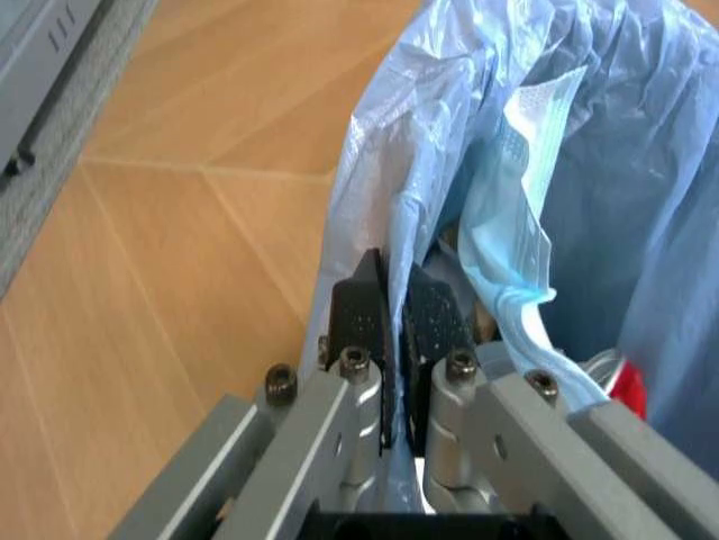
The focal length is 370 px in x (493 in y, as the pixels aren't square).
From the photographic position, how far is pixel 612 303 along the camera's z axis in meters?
0.218

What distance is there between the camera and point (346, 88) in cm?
66.8

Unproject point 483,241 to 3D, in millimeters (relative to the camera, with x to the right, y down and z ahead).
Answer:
(61, -11, 176)

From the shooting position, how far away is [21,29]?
0.546 m

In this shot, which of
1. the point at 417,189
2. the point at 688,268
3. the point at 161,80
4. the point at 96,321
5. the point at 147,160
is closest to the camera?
the point at 417,189

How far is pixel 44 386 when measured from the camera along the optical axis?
0.432m

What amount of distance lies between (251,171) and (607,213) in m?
0.495

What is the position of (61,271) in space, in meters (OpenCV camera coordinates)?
(-0.406, -0.001, 0.496)

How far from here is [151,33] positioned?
0.716 metres

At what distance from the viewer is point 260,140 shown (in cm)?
60.8

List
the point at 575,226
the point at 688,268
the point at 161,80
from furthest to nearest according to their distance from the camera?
1. the point at 161,80
2. the point at 575,226
3. the point at 688,268

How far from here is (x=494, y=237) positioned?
17.4 cm

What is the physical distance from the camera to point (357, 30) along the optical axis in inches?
29.25

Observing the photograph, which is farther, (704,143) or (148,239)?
(148,239)

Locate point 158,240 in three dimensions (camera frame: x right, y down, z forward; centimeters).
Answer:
(-28.5, -3.5, 52.1)

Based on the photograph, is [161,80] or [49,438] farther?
[161,80]

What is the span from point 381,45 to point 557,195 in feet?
1.949

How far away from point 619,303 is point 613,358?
0.025 meters

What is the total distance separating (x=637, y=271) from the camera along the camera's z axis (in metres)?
0.202

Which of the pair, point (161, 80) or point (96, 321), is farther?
point (161, 80)

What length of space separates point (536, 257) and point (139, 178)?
592 mm

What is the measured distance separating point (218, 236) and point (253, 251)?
57 mm

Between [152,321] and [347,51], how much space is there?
51.0 cm
